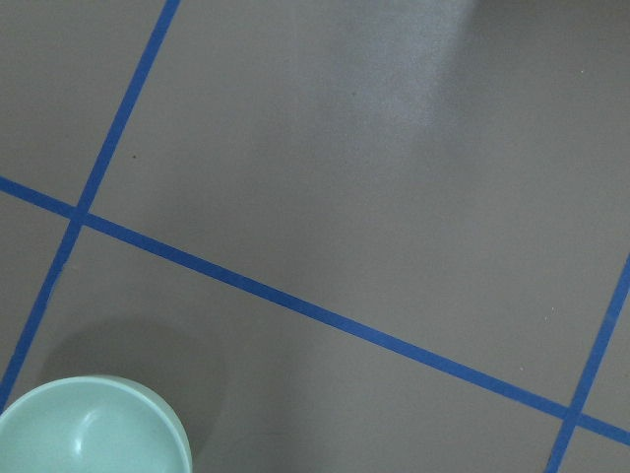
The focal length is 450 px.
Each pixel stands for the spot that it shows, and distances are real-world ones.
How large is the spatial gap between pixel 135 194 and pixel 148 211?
1.6 cm

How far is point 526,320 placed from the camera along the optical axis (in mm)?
344

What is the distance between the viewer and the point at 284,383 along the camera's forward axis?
34.1 centimetres

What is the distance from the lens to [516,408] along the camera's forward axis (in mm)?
342

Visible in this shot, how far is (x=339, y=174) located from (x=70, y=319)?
0.755ft

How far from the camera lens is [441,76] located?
34.8cm

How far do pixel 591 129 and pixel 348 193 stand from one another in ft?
0.631

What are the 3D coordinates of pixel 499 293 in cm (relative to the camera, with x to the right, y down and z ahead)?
(14.0, 4.4, 34.4)

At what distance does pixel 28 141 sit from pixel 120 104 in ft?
0.248

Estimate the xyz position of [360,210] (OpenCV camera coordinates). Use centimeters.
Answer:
(3.5, -1.9, 34.5)

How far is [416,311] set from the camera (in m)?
0.343

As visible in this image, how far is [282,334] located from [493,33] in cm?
28.1

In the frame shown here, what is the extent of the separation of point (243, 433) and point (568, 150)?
327 millimetres

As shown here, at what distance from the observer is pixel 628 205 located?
1.135 feet

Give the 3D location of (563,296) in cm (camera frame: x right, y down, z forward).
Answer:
(18.8, 4.6, 34.4)

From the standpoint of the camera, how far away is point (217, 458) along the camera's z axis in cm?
34.0

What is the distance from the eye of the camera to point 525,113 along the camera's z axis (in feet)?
1.140

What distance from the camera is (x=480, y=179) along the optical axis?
1.135ft
